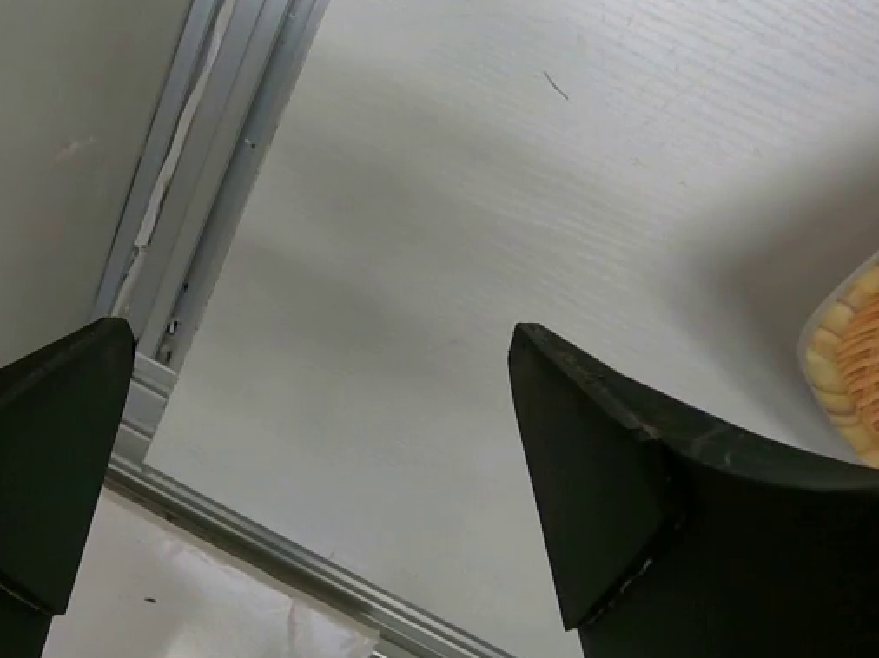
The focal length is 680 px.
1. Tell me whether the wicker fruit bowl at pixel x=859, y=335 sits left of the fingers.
nope
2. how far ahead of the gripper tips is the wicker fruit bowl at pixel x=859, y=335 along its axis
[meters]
0.032 m
